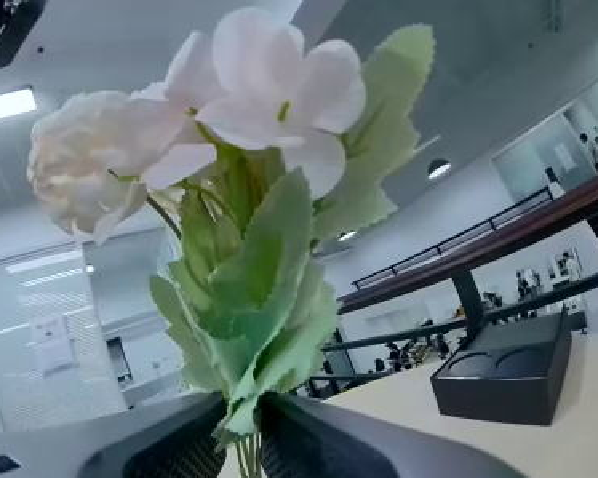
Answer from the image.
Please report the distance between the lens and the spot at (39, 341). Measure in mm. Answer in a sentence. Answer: The distance from the camera to the spot at (39, 341) is 1158 mm.
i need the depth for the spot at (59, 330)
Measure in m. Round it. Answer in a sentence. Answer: The spot at (59, 330) appears at a camera distance of 1.31 m.
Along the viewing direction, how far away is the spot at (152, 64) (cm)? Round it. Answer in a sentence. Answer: The spot at (152, 64) appears at a camera distance of 191 cm.
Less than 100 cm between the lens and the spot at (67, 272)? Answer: no
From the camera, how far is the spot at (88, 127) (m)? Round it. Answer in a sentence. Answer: The z-distance from the camera to the spot at (88, 127) is 0.08 m.
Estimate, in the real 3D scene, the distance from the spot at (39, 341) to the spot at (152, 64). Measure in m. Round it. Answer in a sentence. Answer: The real-world distance between the spot at (39, 341) and the spot at (152, 64) is approximately 2.83 m.
